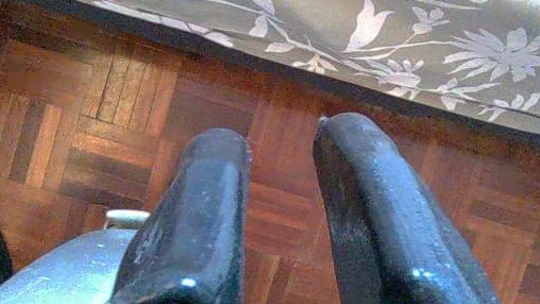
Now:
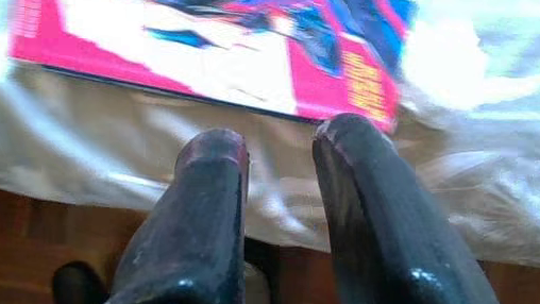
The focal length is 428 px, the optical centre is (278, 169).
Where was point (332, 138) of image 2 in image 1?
on the gripper
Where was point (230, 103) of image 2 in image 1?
out of view
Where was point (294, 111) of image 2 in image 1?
out of view
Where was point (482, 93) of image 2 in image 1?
out of view
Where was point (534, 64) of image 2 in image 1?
out of view
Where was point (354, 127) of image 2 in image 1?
on the gripper
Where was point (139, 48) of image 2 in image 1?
out of view
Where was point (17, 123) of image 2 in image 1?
out of view
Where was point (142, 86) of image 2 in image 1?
out of view
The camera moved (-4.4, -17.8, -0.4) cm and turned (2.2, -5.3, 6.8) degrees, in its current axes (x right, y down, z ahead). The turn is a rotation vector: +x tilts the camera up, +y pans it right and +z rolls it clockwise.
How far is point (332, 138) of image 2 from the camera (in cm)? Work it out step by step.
In image 1: it moves with the camera, so can't triangulate
Depth ≈ 8.8 cm
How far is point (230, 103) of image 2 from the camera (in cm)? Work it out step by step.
In image 1: out of view, so can't triangulate
Depth ≈ 24.4 cm
